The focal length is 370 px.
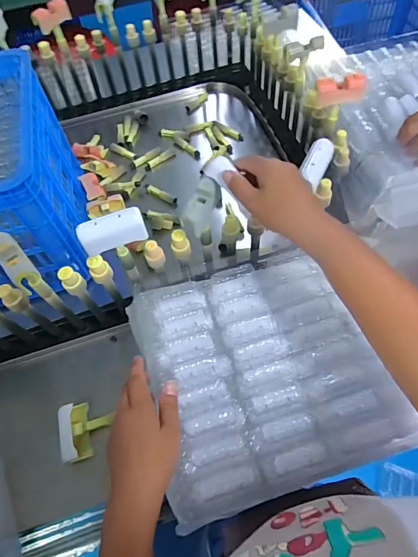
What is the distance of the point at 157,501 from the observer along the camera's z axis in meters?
0.357

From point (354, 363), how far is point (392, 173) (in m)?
0.334

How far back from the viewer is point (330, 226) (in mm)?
364

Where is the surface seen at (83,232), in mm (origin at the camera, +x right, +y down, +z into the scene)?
(-144, -54, 430)

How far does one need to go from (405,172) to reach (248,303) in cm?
34.9

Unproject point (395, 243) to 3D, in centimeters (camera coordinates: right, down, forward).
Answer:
(45.0, -8.5, 90.0)

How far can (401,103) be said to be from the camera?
0.662m

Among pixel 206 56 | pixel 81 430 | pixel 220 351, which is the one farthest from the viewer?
pixel 206 56

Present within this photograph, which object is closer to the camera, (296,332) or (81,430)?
(296,332)

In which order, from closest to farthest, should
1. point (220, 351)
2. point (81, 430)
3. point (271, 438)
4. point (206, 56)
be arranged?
point (271, 438)
point (220, 351)
point (81, 430)
point (206, 56)

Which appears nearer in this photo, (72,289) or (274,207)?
(274,207)

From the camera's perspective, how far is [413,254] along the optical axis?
2.890ft

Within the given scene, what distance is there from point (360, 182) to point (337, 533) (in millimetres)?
550

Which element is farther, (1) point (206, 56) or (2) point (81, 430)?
(1) point (206, 56)

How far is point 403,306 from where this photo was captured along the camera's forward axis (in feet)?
1.078

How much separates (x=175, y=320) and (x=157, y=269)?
0.079 meters

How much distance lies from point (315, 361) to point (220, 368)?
0.121 metres

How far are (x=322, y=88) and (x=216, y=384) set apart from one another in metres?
0.456

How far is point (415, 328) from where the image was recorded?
1.060 ft

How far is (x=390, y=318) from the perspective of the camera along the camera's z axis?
33.8 centimetres

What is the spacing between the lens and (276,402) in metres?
0.461

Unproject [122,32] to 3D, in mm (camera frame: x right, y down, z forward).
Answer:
(-190, -543, 804)

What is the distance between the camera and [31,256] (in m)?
0.600
